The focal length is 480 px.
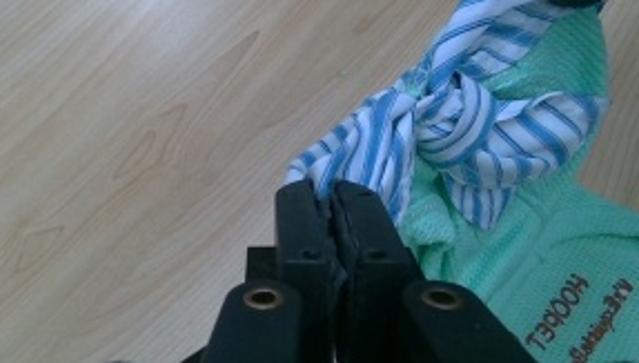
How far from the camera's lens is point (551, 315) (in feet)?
0.755

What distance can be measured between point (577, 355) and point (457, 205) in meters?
0.132

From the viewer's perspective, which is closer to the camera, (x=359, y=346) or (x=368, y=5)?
(x=359, y=346)

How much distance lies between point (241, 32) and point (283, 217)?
0.804 feet

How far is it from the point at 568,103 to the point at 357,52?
0.609 ft

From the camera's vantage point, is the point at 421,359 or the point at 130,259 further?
the point at 130,259

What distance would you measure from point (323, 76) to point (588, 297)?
0.180 m

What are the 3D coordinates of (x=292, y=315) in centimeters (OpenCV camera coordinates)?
(-0.4, 1.9, 6.8)

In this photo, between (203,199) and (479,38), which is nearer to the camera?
(479,38)

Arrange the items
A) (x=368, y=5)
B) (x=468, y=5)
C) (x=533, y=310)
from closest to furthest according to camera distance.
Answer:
(x=468, y=5) < (x=533, y=310) < (x=368, y=5)

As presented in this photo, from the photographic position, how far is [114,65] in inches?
11.54

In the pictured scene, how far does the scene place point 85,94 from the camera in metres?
0.282

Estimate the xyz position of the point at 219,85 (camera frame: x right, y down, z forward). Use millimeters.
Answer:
(-61, -58, 290)

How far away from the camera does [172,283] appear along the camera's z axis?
233 millimetres

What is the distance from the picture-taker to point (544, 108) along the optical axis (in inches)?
5.34

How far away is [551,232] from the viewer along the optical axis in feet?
0.798

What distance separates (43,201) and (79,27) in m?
0.127

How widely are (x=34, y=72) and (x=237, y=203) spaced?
0.530ft

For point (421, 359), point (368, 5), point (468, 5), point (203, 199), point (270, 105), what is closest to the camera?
point (421, 359)

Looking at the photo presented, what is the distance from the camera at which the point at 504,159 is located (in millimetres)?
128

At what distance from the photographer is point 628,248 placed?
24.2 centimetres

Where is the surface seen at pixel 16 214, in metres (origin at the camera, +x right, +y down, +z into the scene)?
(-0.164, 0.018, 0.244)

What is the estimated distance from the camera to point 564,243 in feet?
0.796
